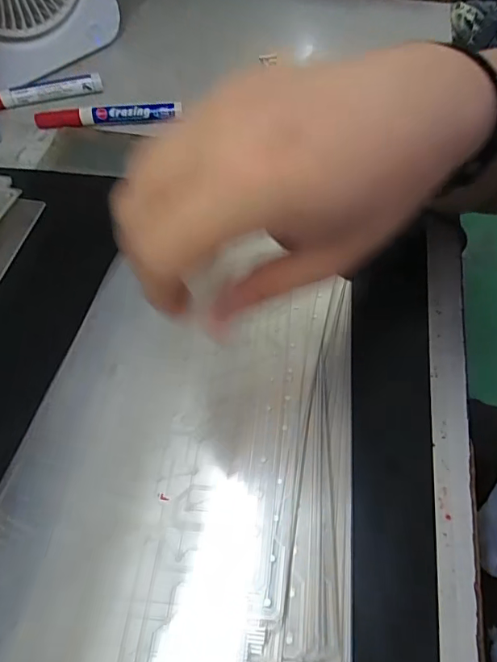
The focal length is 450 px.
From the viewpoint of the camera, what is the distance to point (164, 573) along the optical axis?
21.6 centimetres

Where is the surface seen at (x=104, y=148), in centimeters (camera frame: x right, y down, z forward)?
(-14.1, -18.0, 46.4)

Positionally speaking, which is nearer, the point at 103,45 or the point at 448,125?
the point at 448,125

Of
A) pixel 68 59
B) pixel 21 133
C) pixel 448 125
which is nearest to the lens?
pixel 448 125

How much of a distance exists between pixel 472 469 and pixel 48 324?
529mm

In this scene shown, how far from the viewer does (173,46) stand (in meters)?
0.602

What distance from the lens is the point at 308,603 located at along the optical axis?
212 mm

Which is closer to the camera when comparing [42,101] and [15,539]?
[15,539]

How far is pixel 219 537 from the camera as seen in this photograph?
0.222 metres

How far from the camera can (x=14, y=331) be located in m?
0.589

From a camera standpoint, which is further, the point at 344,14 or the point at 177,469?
the point at 344,14

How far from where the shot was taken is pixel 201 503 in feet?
0.761

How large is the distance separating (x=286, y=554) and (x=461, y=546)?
0.102 metres

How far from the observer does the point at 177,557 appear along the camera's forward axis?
8.60 inches

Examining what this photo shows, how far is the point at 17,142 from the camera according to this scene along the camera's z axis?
461mm

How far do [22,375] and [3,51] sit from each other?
1.201 ft

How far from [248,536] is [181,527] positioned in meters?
0.034

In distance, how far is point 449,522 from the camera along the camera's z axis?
0.246 m

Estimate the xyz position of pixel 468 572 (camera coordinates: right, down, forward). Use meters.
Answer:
(0.120, 0.132, 0.232)

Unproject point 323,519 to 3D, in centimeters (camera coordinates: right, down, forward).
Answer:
(4.1, 10.2, 23.6)

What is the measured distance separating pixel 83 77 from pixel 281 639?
532 mm

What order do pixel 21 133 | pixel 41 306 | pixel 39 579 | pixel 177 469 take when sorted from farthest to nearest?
pixel 41 306 > pixel 21 133 > pixel 177 469 > pixel 39 579
